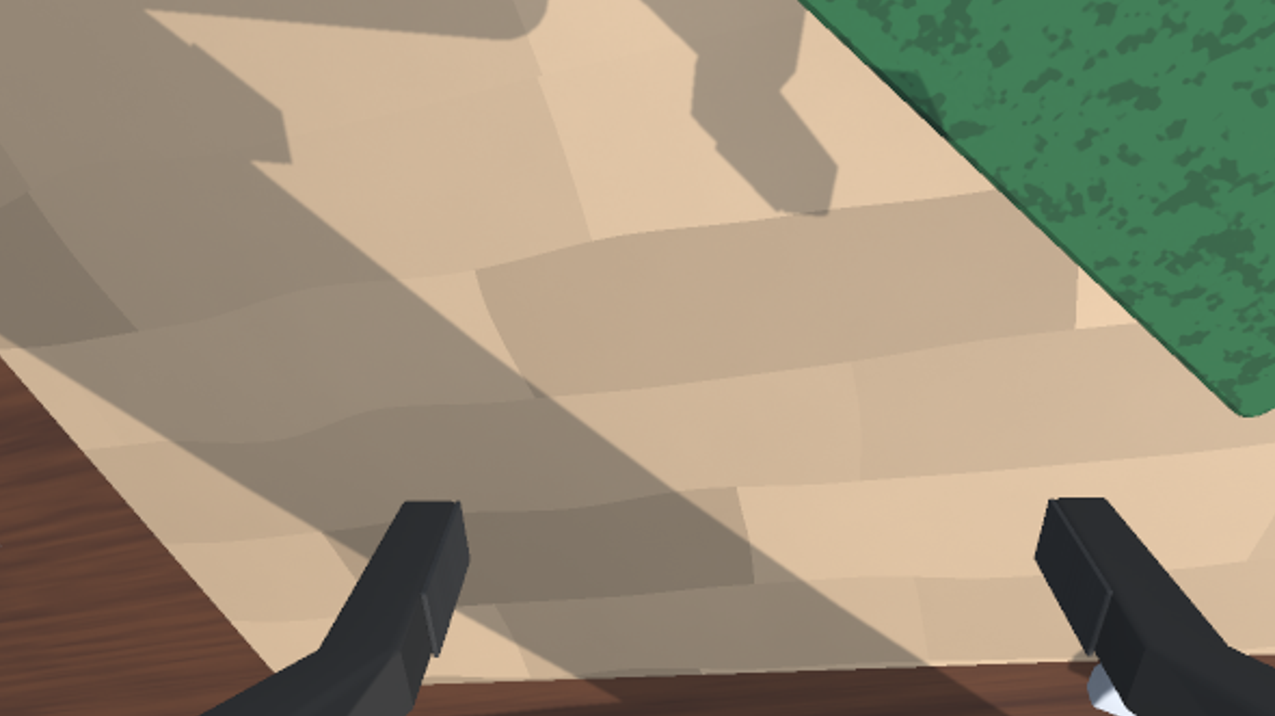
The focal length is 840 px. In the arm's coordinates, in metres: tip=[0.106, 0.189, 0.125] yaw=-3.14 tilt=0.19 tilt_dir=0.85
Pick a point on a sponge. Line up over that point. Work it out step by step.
Sponge: pixel (1137, 78)
Spot straight below the gripper: (770, 305)
Gap right in the image: about 0.045 m
Gap up in the image: about 0.059 m
Image right, in the arm's axes = (cos(yaw), sin(yaw)) = (cos(-3.14), sin(-3.14)) = (-1.000, -0.002)
Image up, in the arm's axes = (-sin(yaw), cos(yaw)) = (0.002, -1.000)
Move = gap right * image right + gap up * image up = 0.045 * (-1.000, -0.002) + 0.059 * (0.002, -1.000) = (-0.045, -0.059) m
Target = tip + move = (0.106, 0.189) + (-0.045, -0.059) = (0.061, 0.130) m
Length of the move = sqrt((-0.045)^2 + (-0.059)^2) = 0.074 m
Lined up already (within 0.02 m)? 0.074 >= 0.02, so no
